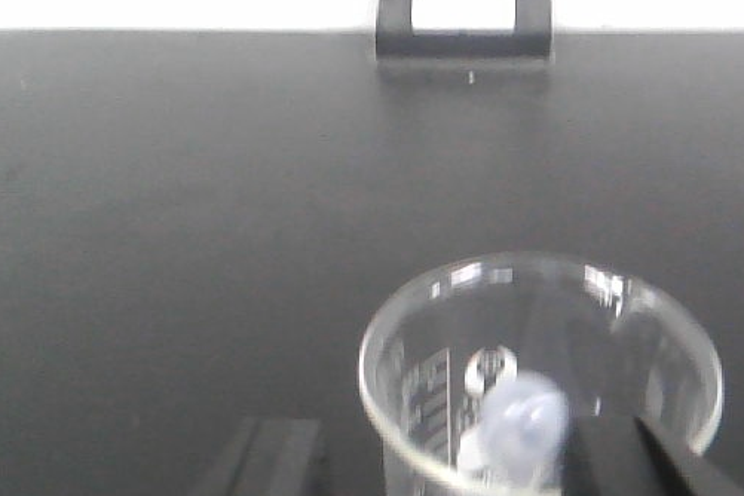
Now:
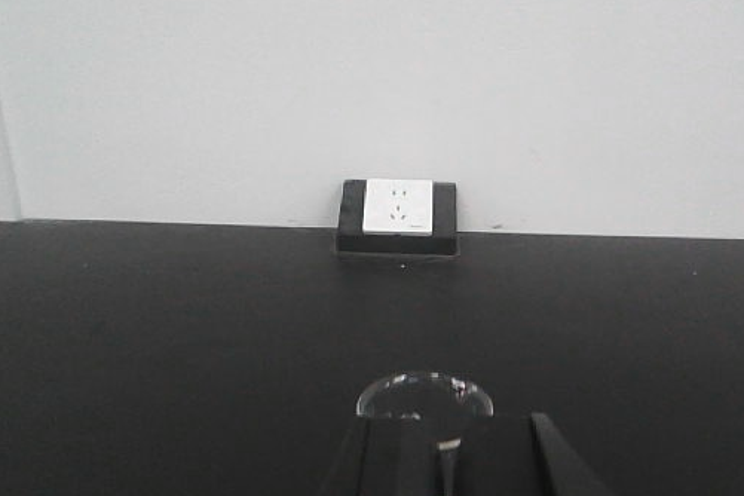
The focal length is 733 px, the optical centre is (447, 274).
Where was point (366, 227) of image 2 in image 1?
[416, 23]
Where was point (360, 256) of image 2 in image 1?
[408, 65]
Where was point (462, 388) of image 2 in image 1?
[618, 296]
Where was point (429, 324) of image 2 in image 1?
[514, 162]
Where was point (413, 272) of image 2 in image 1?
[486, 87]
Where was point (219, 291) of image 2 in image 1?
[200, 118]
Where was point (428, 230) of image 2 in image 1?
[508, 25]
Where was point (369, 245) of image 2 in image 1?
[421, 49]
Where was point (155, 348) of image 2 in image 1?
[88, 202]
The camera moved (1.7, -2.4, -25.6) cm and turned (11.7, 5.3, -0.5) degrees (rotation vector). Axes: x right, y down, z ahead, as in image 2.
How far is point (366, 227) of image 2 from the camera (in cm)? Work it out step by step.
Match in image 1: (416, 23)
Lens distortion: small
With the camera's turn undone = (416, 23) rotated by (-11.7, -5.3, 0.5) degrees = (352, 180)
Disparity in y = 180 - 227 = -47 px
Pixels from centre = 180 - 274 = -94 px
Depth = (focal length · move down - pixels from centre · move ahead) / disparity = (733 · (-2.4) - (-94) · (-25.6)) / (-47) = (-1759.2 - 2406.4) / (-47) = -4165.6 / (-47) = 88.6 cm
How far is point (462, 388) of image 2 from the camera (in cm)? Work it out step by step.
Match in image 1: (618, 296)
Lens distortion: small
With the camera's turn undone = (618, 296) rotated by (-11.7, -5.3, 0.5) degrees = (550, 448)
Disparity in x = 550 - 462 = 88 px
Pixels from centre = 550 - 447 = 103 px
Depth = (focal length · move right - pixels from centre · move ahead) / disparity = (733 · 1.7 - 103 · (-25.6)) / 88 = (1246.1 - (-2636.8)) / 88 = 3882.9 / 88 = 44.1 cm
